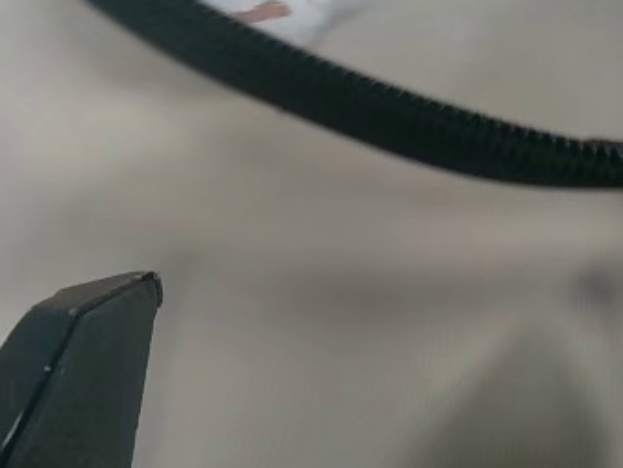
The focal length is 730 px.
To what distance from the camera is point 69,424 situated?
69mm

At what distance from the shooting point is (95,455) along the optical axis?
7.5 cm

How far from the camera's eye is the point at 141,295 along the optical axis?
9.3 centimetres

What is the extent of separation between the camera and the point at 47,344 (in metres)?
0.07

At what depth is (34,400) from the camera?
0.07 m

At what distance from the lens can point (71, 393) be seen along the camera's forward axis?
0.229ft
